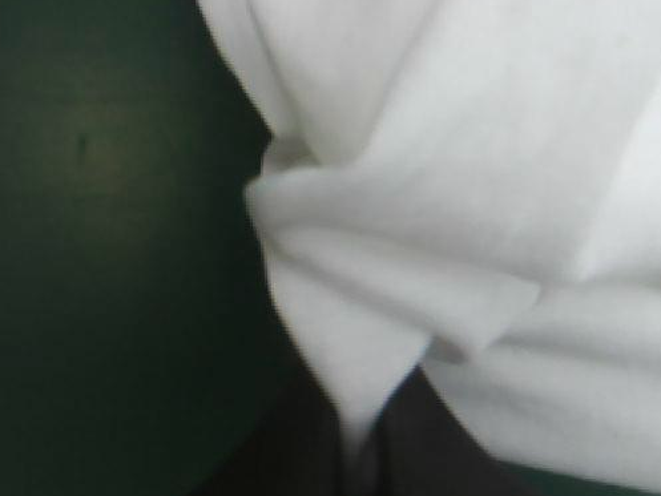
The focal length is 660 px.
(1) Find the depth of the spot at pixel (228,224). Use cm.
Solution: approx. 13.5 centimetres
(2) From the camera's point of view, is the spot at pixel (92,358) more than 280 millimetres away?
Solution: no
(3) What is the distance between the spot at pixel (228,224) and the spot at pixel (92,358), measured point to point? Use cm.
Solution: approx. 4.5 centimetres
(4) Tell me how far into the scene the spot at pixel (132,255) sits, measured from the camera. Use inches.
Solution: approx. 5.5 inches
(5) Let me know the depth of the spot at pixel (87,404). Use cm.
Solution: approx. 15.4 centimetres
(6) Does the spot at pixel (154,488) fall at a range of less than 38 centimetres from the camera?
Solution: yes
